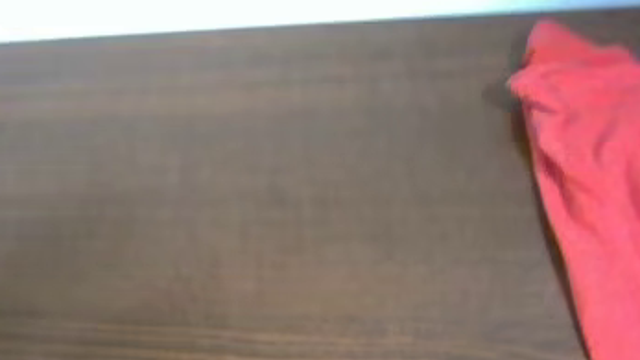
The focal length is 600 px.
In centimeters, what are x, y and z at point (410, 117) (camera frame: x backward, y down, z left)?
(-57.0, -5.5, -7.8)

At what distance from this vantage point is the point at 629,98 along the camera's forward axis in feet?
1.78

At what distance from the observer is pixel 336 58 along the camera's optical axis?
63.7 centimetres

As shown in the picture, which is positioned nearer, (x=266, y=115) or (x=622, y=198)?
(x=622, y=198)

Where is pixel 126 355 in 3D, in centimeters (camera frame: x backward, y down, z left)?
(-38.2, 11.9, 13.0)

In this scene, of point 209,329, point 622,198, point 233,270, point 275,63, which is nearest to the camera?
point 209,329

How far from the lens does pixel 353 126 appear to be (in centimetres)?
56.0

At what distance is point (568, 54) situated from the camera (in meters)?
0.60

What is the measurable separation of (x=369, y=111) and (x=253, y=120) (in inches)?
4.21

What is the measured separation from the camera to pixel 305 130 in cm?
55.5

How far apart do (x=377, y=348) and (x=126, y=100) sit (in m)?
0.35

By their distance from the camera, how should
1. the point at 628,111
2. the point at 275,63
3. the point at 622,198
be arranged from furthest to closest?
the point at 275,63, the point at 628,111, the point at 622,198

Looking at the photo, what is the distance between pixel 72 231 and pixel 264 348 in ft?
0.62

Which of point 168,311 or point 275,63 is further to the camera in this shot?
point 275,63

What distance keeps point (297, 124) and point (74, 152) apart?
207 millimetres

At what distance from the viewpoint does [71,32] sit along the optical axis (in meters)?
0.66

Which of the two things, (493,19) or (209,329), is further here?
(493,19)

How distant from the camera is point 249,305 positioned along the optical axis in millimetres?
416

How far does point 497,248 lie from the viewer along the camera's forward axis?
463mm

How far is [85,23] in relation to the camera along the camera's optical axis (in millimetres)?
657

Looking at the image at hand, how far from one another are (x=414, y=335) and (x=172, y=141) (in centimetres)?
27.6

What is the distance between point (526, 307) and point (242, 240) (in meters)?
0.20

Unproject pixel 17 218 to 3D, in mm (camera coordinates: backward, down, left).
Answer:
(-468, 31, 253)
